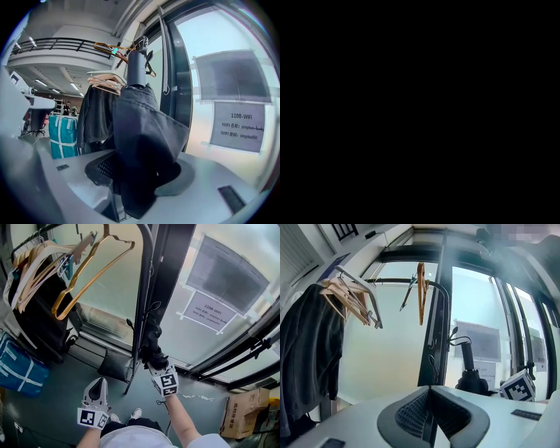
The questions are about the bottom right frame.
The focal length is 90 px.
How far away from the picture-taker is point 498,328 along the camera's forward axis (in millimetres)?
661

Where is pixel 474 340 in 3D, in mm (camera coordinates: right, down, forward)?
(430, 32, 644)

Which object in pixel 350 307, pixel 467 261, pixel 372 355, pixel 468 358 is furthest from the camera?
pixel 467 261

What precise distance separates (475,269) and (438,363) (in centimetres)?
132.0

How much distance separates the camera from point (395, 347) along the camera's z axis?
2.168ft

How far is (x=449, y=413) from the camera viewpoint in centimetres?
6.5

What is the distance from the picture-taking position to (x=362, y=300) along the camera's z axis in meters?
0.476

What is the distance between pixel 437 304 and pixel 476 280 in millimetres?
687

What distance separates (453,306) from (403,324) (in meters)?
0.455

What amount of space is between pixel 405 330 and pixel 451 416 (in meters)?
0.662

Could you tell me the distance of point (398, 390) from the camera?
1.842 feet

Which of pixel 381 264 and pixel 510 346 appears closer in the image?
pixel 510 346

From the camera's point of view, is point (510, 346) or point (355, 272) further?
point (355, 272)

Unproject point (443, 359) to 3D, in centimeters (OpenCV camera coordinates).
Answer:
(8.7, 8.5, 31.9)

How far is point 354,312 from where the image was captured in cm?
45.2

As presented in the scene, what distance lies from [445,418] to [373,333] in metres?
0.774

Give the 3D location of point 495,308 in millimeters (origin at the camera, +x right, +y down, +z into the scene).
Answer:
(735, -283, 728)

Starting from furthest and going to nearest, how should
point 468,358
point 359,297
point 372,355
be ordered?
point 372,355
point 359,297
point 468,358

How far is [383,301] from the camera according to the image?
815mm

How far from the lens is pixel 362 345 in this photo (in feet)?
2.279

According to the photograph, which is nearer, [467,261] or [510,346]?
[510,346]

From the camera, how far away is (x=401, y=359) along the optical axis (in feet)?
2.067

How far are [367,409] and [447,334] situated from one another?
1.110 feet
